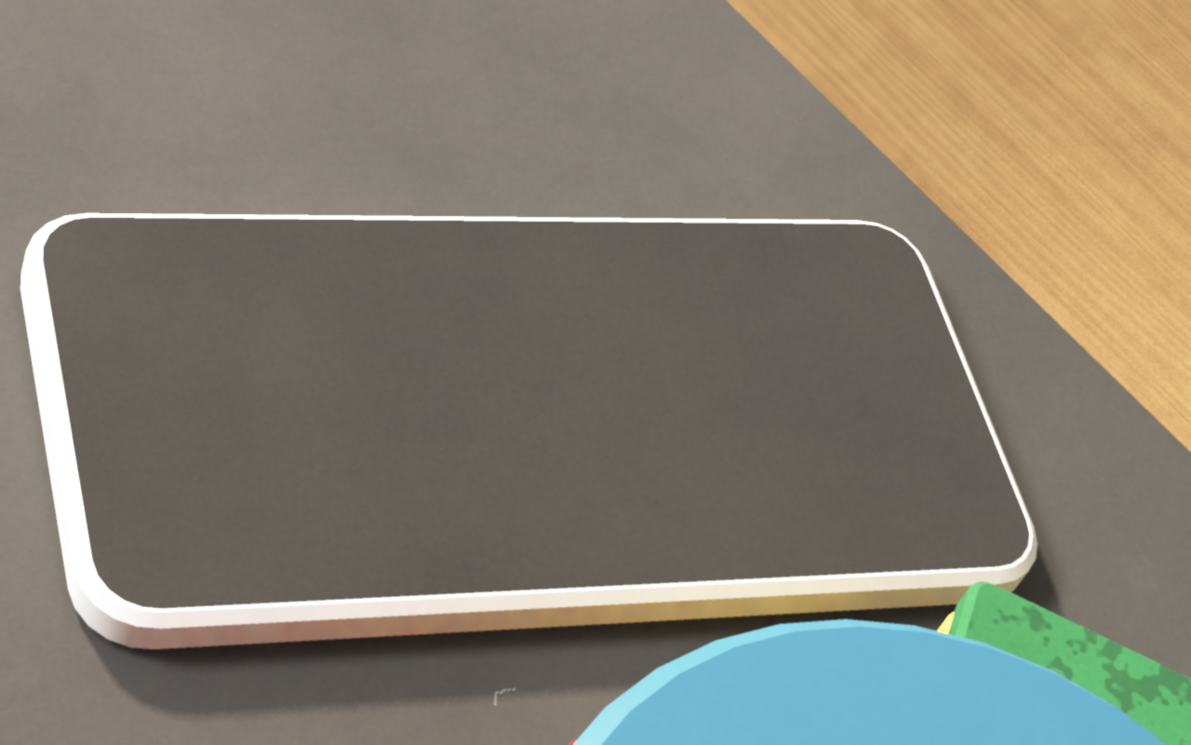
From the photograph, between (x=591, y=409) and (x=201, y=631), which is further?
(x=591, y=409)

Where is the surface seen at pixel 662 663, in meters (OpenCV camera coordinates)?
(0.009, 0.040, 0.361)

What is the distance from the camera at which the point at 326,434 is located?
1.172ft

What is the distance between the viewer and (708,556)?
364mm

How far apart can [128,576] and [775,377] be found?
0.106m

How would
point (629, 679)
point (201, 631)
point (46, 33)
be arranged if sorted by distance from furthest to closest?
point (46, 33) > point (629, 679) > point (201, 631)

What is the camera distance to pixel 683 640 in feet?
1.196

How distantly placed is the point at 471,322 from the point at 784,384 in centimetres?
4.8

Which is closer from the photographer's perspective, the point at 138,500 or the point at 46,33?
the point at 138,500

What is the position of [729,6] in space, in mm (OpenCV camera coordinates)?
(23, -63, 451)

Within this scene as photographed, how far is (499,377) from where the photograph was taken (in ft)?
1.223

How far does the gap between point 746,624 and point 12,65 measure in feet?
0.451

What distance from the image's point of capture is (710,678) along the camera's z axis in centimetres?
22.8

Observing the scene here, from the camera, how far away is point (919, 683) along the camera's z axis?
235mm

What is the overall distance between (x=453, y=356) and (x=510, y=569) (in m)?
0.036

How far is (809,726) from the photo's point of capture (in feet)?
0.748

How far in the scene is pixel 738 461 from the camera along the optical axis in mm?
377

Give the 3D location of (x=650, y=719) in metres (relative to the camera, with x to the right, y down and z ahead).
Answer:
(0.005, 0.030, 0.223)

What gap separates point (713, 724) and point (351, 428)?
0.143 metres

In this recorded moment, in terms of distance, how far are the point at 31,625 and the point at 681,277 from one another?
0.115 meters

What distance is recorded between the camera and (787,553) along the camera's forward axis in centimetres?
36.9

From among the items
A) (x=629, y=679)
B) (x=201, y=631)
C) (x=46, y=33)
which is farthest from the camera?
(x=46, y=33)
